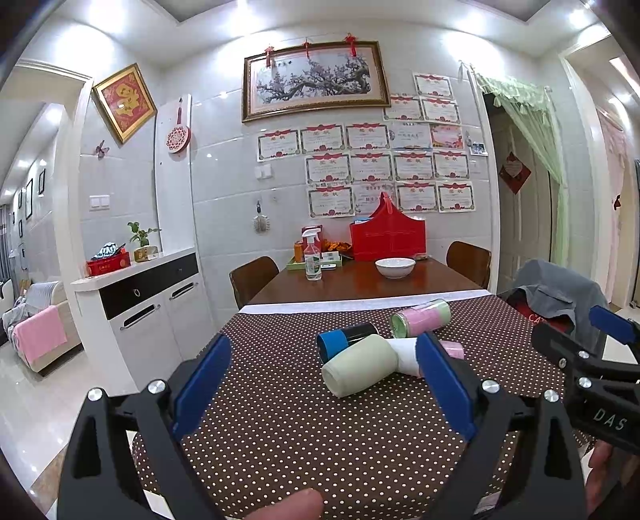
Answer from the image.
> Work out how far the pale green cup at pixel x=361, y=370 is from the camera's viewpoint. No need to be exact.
14in
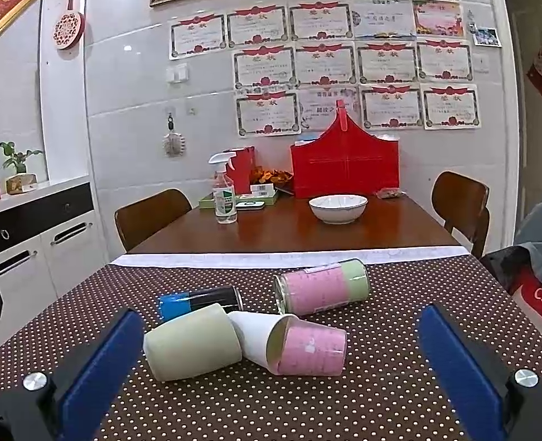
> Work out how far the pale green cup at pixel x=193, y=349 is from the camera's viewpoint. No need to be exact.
14in
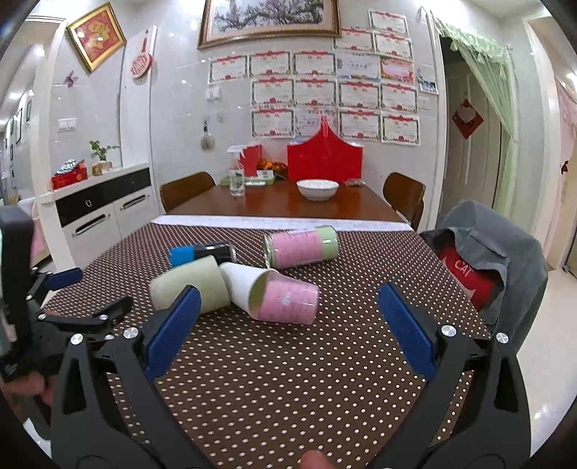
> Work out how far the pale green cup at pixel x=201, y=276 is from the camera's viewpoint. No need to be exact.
11in
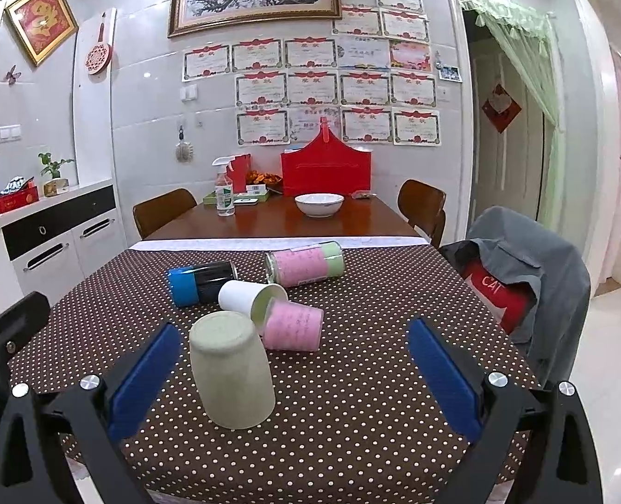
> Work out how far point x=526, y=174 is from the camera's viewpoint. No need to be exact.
66in
